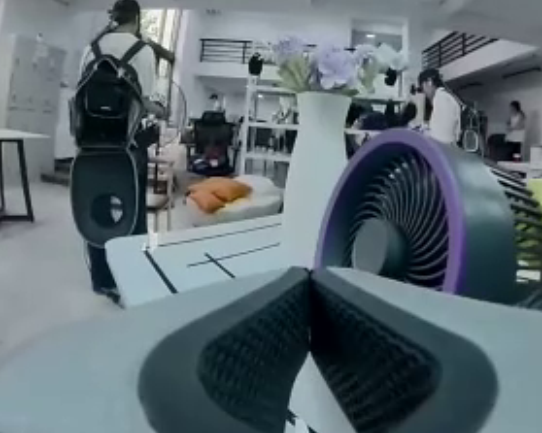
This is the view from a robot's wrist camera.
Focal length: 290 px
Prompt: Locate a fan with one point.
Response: [418, 216]

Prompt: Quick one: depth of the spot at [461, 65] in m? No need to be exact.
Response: roughly 4.4 metres

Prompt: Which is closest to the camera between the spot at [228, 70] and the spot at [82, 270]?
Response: the spot at [82, 270]

